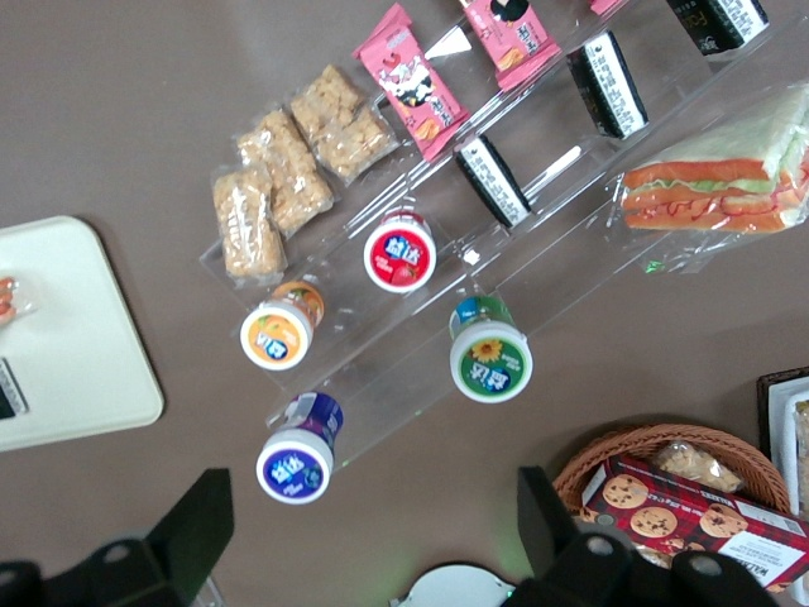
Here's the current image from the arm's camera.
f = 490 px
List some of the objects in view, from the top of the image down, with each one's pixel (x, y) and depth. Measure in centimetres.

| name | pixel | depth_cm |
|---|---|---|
| pink snack package | [518, 46] | 41.7 |
| pink snack package | [392, 55] | 42.2 |
| black wrapped snack bar | [599, 71] | 35.0 |
| wrapped sandwich | [748, 173] | 27.1 |
| black wrapped snack bar | [493, 181] | 37.7 |
| white round object | [277, 335] | 39.2 |
| clear acrylic display stand | [383, 357] | 58.1 |
| small white-lidded jar | [491, 361] | 32.7 |
| white tray | [80, 366] | 59.6 |
| white round object | [488, 385] | 33.3 |
| white round object | [295, 465] | 35.6 |
| small white-lidded jar | [295, 465] | 35.6 |
| brown wicker basket | [765, 486] | 55.7 |
| red cookie box | [666, 514] | 52.7 |

